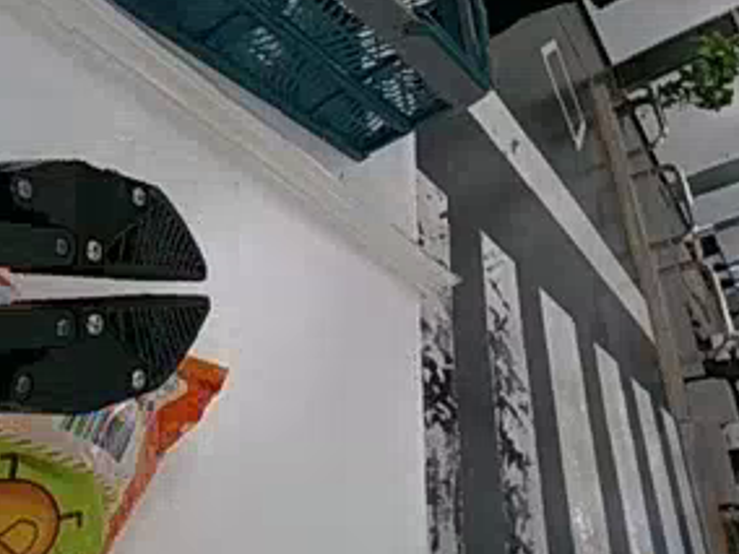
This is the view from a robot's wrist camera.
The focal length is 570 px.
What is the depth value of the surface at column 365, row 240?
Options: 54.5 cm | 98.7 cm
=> 54.5 cm
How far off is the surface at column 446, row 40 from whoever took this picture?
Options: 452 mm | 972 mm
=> 452 mm
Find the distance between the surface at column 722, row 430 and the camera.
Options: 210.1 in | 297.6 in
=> 297.6 in
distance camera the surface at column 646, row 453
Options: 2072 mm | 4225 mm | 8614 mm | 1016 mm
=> 4225 mm
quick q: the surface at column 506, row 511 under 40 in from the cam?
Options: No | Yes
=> No
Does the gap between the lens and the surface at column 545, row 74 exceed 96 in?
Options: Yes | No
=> Yes
